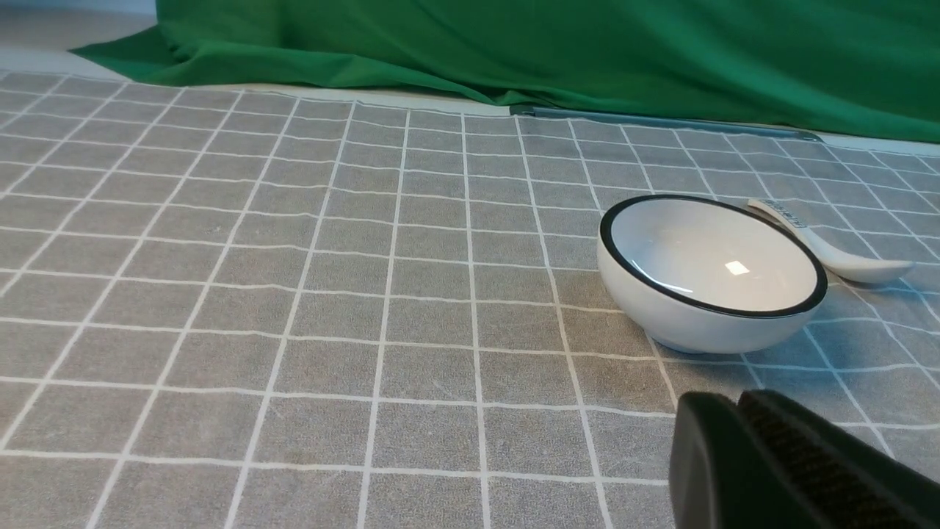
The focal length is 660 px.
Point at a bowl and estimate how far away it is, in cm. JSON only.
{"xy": [713, 278], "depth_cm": 37.8}
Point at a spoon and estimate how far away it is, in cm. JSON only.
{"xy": [860, 269], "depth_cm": 42.5}
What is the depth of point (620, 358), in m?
0.349
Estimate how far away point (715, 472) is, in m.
0.093
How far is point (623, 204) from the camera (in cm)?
37.4
